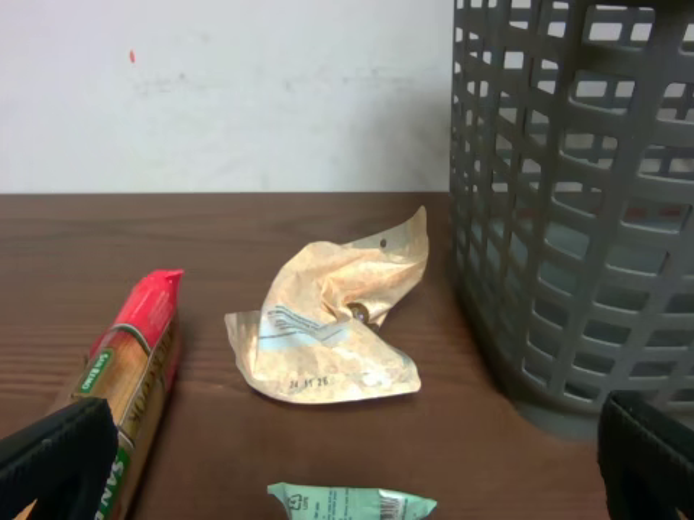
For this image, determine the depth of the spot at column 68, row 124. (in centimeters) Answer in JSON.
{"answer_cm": 57.3}

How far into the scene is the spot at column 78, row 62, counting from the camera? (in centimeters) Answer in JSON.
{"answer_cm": 53.8}

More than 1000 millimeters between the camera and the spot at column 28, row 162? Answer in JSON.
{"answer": false}

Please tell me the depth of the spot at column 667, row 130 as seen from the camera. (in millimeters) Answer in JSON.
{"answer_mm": 172}

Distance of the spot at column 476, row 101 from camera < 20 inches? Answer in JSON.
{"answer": true}

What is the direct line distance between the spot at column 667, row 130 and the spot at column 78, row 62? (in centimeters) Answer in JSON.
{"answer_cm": 59.4}

